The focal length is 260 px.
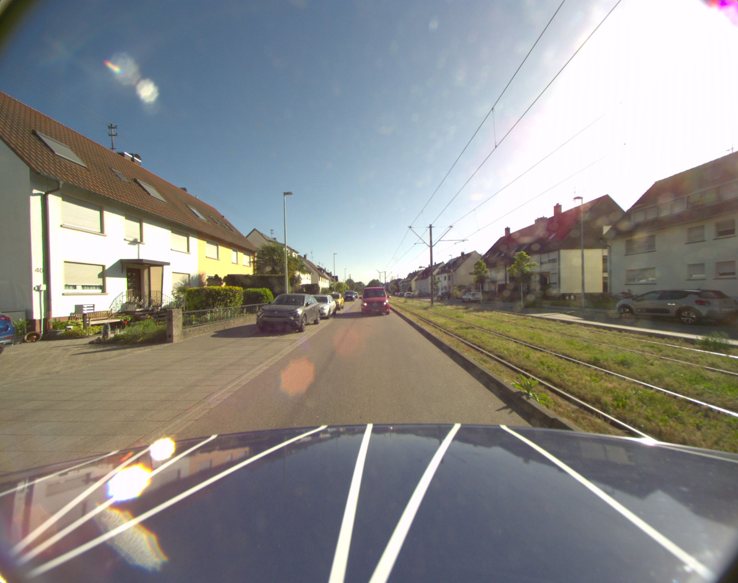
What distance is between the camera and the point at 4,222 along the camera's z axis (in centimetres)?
929

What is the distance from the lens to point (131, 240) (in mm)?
13334

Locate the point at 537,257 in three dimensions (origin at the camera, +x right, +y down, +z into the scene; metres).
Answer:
(22.66, -5.06, 35.23)

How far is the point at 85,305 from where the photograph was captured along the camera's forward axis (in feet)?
36.3

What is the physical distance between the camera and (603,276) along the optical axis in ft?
101

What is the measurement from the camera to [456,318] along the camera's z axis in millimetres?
14581

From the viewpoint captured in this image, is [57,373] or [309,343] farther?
[309,343]

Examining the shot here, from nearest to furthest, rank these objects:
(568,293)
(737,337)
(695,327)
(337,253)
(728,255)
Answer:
(737,337) < (695,327) < (728,255) < (568,293) < (337,253)

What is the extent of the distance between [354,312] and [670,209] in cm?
2580

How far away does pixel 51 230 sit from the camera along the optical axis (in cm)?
991

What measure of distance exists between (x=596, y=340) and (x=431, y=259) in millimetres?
14601

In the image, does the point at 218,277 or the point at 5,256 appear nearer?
the point at 5,256

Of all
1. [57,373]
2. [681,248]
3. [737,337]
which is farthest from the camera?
[681,248]

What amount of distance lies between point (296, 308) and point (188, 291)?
7.77 meters

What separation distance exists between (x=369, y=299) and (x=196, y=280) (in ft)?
39.9

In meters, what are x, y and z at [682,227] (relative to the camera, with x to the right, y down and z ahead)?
(22.74, -4.87, 18.89)

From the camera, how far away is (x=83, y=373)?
18.3 feet

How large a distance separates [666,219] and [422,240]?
18.5 metres

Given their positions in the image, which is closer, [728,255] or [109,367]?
[109,367]

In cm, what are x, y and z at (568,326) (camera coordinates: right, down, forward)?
(861, 137, 1127)

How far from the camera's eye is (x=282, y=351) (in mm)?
7564

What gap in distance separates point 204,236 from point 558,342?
2188cm

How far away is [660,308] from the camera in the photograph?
38.2 feet
